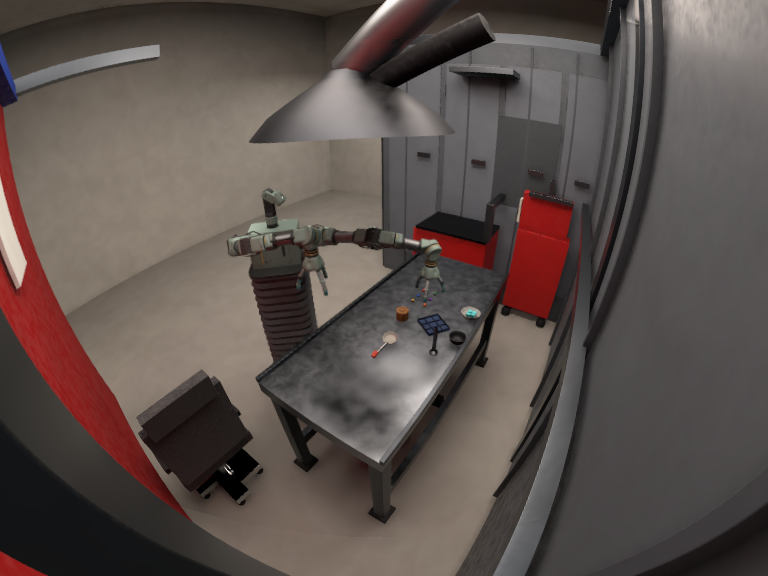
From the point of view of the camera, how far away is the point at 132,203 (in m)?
3.672

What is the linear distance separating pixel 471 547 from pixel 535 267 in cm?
237.3

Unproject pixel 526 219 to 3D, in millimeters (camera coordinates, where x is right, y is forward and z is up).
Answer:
(1290, 2635, 620)

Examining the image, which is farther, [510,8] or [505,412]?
[510,8]

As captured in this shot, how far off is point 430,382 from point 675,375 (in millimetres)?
1159

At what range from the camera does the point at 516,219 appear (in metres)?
2.801

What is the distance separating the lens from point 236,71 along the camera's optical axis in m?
4.287

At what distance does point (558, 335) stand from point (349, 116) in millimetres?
2284

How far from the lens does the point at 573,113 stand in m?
2.039

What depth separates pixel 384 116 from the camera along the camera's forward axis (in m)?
0.874

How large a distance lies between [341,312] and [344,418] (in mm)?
700

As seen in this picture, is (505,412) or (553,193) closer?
(505,412)

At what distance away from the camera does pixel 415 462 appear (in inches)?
72.65

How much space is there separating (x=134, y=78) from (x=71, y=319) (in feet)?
11.906

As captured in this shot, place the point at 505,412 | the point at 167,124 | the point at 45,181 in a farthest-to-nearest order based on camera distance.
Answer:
the point at 167,124 → the point at 45,181 → the point at 505,412

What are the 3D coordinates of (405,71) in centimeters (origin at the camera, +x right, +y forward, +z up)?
(7.4, 92.0, 74.8)

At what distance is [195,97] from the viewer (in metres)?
3.898

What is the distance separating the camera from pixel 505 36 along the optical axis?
6.586ft

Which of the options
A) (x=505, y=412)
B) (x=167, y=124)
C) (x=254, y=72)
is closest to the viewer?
(x=505, y=412)

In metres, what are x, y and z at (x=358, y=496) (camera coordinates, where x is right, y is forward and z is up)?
(-0.155, 1.640, -1.267)

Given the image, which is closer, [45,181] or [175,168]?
[45,181]

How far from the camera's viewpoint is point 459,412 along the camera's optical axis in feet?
7.150

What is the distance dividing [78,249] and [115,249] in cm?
64.2
